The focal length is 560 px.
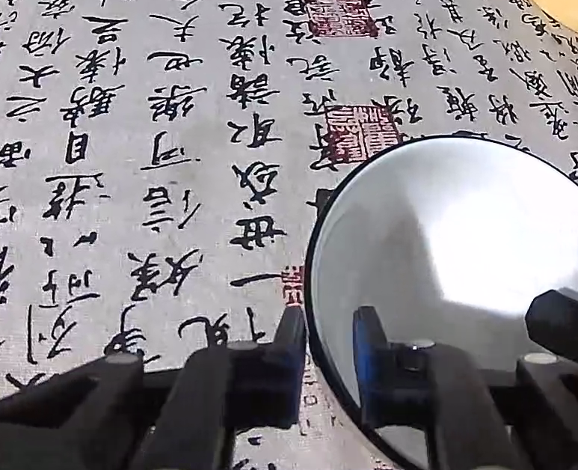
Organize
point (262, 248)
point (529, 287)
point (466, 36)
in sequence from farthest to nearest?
point (466, 36)
point (262, 248)
point (529, 287)

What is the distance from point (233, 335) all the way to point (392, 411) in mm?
103

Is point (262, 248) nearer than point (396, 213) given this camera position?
No

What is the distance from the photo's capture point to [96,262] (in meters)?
0.21

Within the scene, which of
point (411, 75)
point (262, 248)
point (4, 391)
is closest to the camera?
point (4, 391)

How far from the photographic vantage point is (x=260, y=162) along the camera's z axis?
24.1 cm

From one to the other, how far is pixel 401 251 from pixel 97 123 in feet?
0.48

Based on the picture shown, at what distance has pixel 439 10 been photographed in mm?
322

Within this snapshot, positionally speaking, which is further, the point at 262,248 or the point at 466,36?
the point at 466,36

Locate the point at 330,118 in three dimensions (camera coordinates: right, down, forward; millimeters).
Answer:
(20, -55, 260)

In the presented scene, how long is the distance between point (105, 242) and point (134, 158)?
0.138 feet

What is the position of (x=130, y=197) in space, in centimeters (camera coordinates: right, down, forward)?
(-6.5, -1.4, 22.2)

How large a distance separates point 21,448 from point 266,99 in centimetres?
21.8

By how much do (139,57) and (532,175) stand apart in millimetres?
194

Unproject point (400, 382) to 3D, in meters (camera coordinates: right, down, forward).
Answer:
(0.022, 0.030, 0.107)

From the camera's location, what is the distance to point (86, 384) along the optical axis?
88mm

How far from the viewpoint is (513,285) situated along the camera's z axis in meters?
0.20

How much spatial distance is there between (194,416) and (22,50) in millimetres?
247

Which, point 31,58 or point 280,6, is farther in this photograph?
point 280,6

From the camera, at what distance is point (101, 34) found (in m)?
0.27

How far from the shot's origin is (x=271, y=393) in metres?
0.10

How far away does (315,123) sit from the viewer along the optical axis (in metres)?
0.26

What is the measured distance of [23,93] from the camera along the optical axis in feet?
0.80
